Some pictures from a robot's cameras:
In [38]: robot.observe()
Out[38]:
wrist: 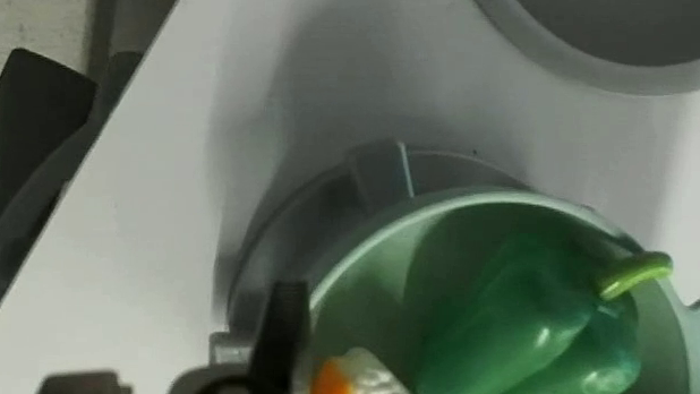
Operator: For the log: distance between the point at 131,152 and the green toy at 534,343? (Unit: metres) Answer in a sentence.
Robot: A straight line from the point at 131,152 to the green toy at 534,343 would be 0.138m long.
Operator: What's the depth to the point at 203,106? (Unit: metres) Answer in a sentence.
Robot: The point at 203,106 lies at roughly 0.265m from the camera.
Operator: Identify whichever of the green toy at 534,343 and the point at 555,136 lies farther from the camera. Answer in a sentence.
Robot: Looking at the green toy at 534,343 and the point at 555,136, the one further back is the point at 555,136.
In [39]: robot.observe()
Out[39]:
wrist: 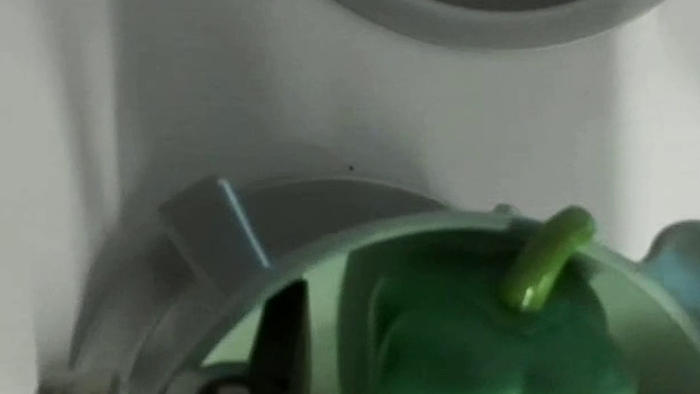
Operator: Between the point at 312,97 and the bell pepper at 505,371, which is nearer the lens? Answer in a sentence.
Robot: When the bell pepper at 505,371 and the point at 312,97 are compared by distance to the camera, the closer is the bell pepper at 505,371.
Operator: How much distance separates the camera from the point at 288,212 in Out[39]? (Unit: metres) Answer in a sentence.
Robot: The distance between the lens and the point at 288,212 in Out[39] is 0.199m.
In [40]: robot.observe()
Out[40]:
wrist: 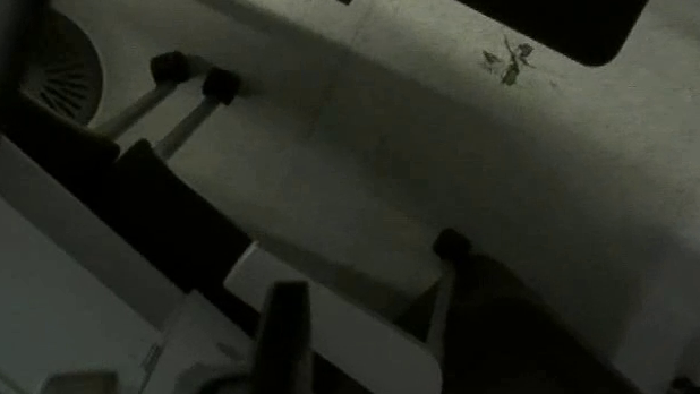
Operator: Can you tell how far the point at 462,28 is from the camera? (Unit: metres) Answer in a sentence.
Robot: From the lens, the point at 462,28 is about 1.282m away.
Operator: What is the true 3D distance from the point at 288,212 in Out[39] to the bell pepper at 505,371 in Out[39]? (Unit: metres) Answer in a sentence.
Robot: From the point at 288,212 in Out[39] to the bell pepper at 505,371 in Out[39] it is 0.079m.
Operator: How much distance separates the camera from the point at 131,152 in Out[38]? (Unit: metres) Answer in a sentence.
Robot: The z-distance from the camera to the point at 131,152 in Out[38] is 0.263m.
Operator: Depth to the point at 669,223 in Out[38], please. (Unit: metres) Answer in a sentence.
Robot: The point at 669,223 in Out[38] lies at roughly 0.295m from the camera.
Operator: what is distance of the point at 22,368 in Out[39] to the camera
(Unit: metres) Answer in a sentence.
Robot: The point at 22,368 in Out[39] lies at roughly 0.206m from the camera.
